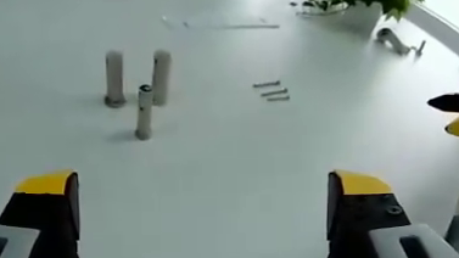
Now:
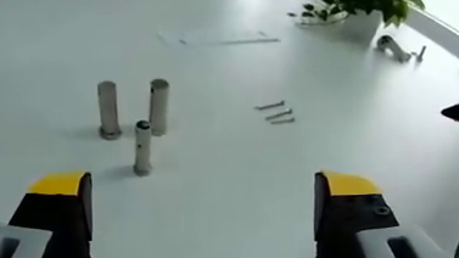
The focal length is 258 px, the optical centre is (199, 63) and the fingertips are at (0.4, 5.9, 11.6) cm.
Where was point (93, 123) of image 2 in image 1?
[99, 92]
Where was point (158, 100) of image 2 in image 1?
[161, 70]
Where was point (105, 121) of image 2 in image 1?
[110, 89]
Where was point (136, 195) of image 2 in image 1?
[137, 159]
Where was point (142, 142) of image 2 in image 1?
[145, 106]
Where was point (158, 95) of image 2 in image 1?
[161, 66]
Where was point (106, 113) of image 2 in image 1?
[112, 82]
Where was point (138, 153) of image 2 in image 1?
[140, 119]
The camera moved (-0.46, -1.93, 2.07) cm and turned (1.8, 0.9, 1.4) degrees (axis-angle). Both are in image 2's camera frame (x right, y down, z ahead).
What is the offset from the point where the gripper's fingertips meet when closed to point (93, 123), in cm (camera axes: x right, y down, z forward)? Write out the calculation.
Match in image 1: (99, 92)
Lens distortion: too large to triangulate
Depth by eye ≈ 28.1 cm
Right of the camera ≈ -12.5 cm
Down from the camera ≈ 7.1 cm
From the fingertips = (right, down, depth) − fingertips = (-12.5, 7.1, 28.1) − (0.4, 5.9, 11.6) = (-12.9, 1.2, 16.5) cm
Would the fingertips close on that exact spot? no
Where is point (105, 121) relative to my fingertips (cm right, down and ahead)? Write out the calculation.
Match in image 1: (110, 89)
Lens distortion: too large to triangulate
Depth by eye ≈ 25.8 cm
Right of the camera ≈ -10.0 cm
Down from the camera ≈ 6.2 cm
From the fingertips = (right, down, depth) − fingertips = (-10.0, 6.2, 25.8) − (0.4, 5.9, 11.6) = (-10.4, 0.3, 14.2) cm
Would the fingertips close on that exact spot? no
